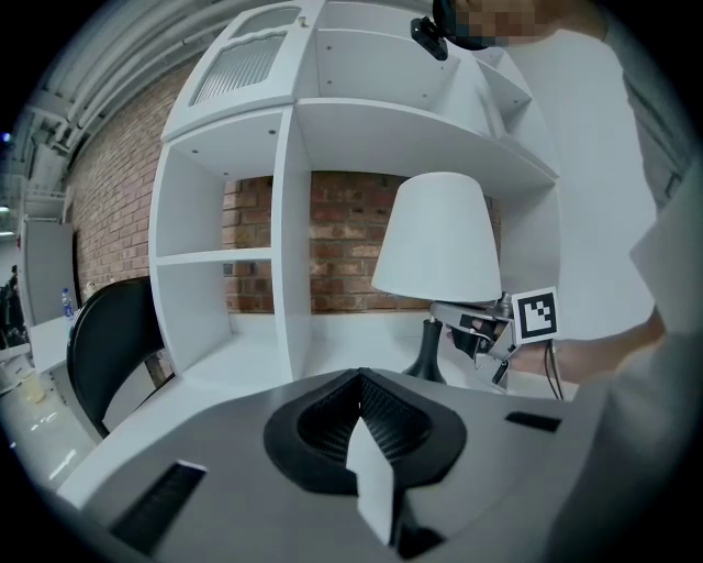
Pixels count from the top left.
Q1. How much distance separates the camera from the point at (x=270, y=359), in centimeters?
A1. Its depth is about 34.6 cm.

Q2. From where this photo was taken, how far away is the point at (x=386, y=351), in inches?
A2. That's 16.3 in.

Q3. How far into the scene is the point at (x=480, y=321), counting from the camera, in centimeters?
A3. It's about 20.6 cm away.

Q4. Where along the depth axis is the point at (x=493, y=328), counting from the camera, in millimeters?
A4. The camera is 193 mm from the point at (x=493, y=328).

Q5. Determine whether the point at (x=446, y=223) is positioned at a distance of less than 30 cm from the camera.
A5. yes

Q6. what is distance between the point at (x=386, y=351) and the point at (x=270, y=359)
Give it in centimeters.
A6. I'd say 28.8 cm.

